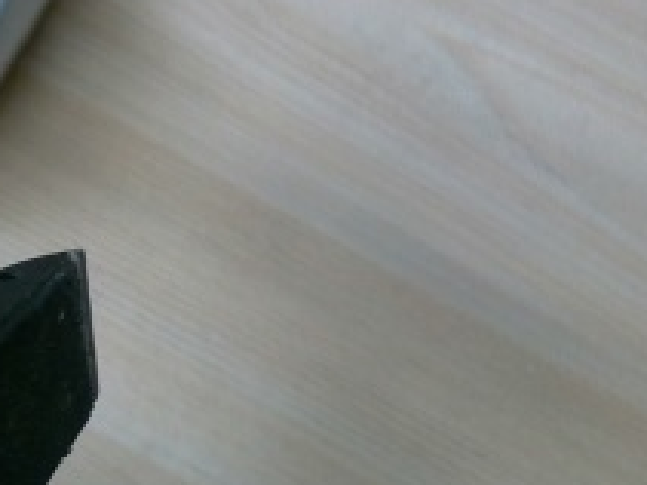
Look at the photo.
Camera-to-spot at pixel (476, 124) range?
Around 19.8 centimetres.

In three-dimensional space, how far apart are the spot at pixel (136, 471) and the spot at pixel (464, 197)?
Around 12.4 centimetres.

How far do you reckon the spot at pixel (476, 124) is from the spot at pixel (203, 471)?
Around 12.9 centimetres.

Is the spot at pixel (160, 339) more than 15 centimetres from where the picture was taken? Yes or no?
Yes.

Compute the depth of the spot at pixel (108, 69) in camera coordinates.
Around 20.1 centimetres.

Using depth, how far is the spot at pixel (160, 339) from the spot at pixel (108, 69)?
Around 8.2 centimetres.

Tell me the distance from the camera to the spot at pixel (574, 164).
Around 19.6 centimetres.

